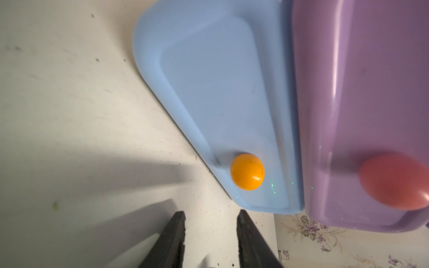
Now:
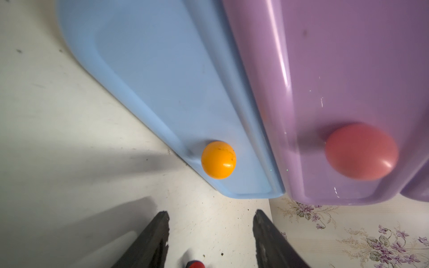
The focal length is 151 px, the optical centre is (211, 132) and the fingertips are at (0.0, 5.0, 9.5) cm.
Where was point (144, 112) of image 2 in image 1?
[184, 120]
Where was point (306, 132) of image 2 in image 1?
[342, 155]
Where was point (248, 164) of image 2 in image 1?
[274, 177]
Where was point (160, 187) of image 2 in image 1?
[188, 192]
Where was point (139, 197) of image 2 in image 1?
[165, 199]
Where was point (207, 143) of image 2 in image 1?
[237, 155]
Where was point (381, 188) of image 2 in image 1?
[406, 218]
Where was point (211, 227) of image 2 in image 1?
[225, 236]
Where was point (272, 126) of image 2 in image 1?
[308, 146]
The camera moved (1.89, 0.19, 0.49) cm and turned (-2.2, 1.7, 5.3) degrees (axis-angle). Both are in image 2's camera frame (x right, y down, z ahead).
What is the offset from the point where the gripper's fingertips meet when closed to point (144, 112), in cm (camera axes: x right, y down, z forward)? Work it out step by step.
Same point in image 1: (184, 120)
Lens distortion: small
Without the rotation = (184, 120) rotated by (2.2, -1.7, -5.3) degrees = (178, 117)
Disparity in x = 178 - 144 = 34 px
Pixels from centre = 178 - 211 = -33 px
Depth = (focal length * move right - pixels from centre * move ahead) / disparity = (151 * 1.89 - (-33) * 0.49) / 34 = (285.39 - (-16.17)) / 34 = 301.56 / 34 = 8.9 cm
Right of the camera = (x - centre x) * depth / focal length = (144 - 211) * 8.9 / 151 = -3.9 cm
Down from the camera = (y - centre y) * depth / focal length = (112 - 132) * 8.9 / 151 = -1.2 cm
From the fingertips = (right, down, depth) - fingertips = (-3.9, -1.2, 8.9) - (0.0, 5.0, 9.5) = (-3.9, -6.2, -0.6) cm
Between the fingers? no
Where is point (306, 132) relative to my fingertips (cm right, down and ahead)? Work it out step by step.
Same point in image 1: (342, 155)
Lens distortion: small
Without the rotation = (342, 155) rotated by (2.2, -1.7, -5.3) degrees = (335, 137)
Disparity in x = 335 - 306 = 29 px
Pixels from centre = 335 - 211 = 124 px
Depth = (focal length * move right - pixels from centre * move ahead) / disparity = (151 * 1.89 - 124 * 0.49) / 29 = (285.39 - 60.76) / 29 = 224.63 / 29 = 7.7 cm
Right of the camera = (x - centre x) * depth / focal length = (306 - 211) * 7.7 / 151 = 4.8 cm
Down from the camera = (y - centre y) * depth / focal length = (132 - 132) * 7.7 / 151 = 0.0 cm
From the fingertips = (right, down, depth) - fingertips = (4.8, 0.0, 7.7) - (0.0, 5.0, 9.5) = (4.8, -5.0, -1.8) cm
Between the fingers? no
